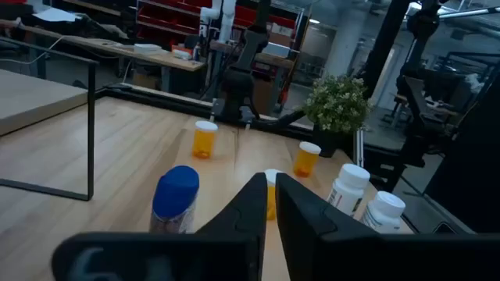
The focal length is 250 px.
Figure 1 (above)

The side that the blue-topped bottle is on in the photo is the left.
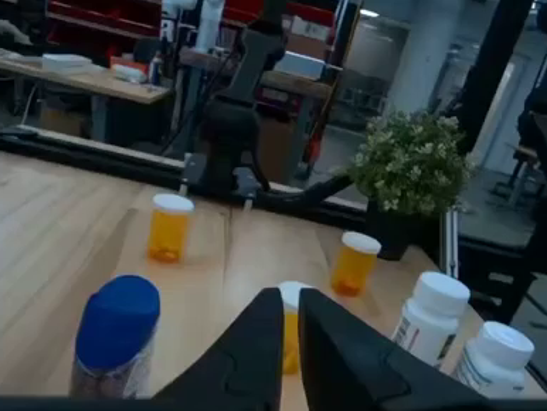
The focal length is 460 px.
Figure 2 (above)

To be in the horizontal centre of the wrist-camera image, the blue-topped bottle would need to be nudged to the right.
